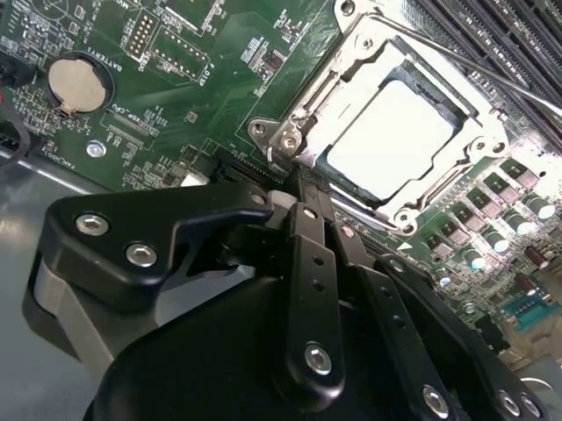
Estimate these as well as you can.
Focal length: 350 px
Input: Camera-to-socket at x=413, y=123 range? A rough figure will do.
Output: 14 cm
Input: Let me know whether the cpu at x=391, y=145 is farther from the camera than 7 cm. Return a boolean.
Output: True
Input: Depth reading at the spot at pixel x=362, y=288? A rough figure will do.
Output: 9 cm
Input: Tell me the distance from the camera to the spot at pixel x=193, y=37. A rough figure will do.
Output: 13 cm
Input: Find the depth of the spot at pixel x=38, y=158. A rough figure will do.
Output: 15 cm
